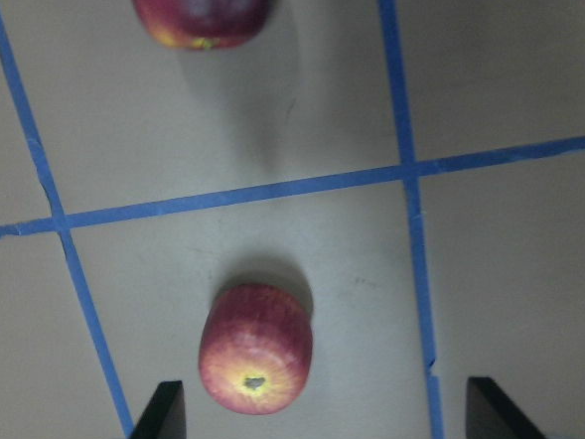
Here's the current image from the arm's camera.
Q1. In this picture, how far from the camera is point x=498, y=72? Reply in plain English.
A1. Estimated at 0.282 metres.

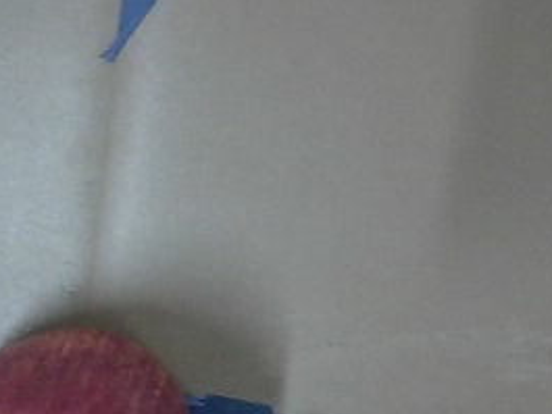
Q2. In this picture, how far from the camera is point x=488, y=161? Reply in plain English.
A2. Estimated at 0.266 metres.

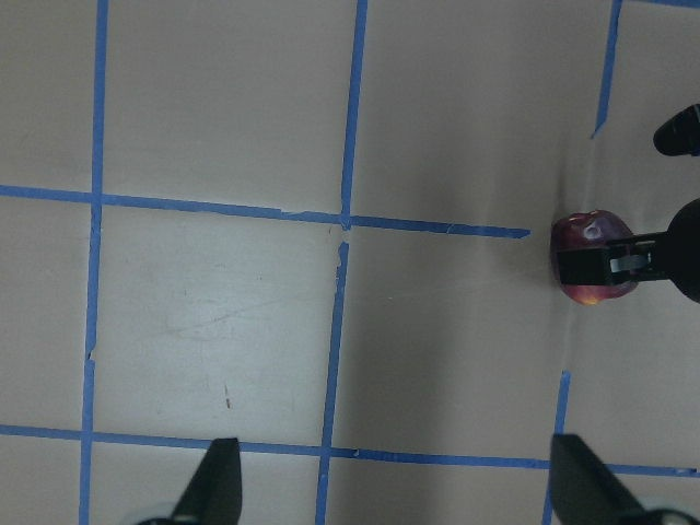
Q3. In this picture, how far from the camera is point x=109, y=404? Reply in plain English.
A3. Estimated at 0.507 metres.

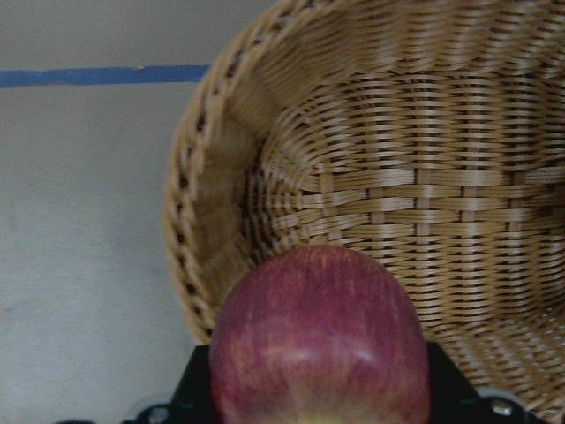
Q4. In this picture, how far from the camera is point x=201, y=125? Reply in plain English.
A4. Estimated at 0.195 metres.

